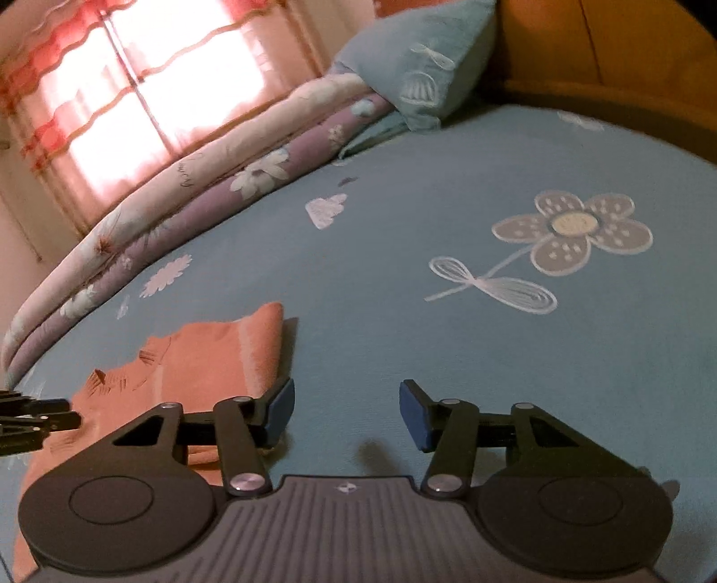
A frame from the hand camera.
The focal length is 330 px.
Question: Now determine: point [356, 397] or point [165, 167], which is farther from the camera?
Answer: Point [165, 167] is further away.

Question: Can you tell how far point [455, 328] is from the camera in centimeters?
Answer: The depth is 23.2cm.

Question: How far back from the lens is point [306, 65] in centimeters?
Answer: About 171.7cm.

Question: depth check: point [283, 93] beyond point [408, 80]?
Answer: Yep.

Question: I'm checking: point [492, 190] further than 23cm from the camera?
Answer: Yep.

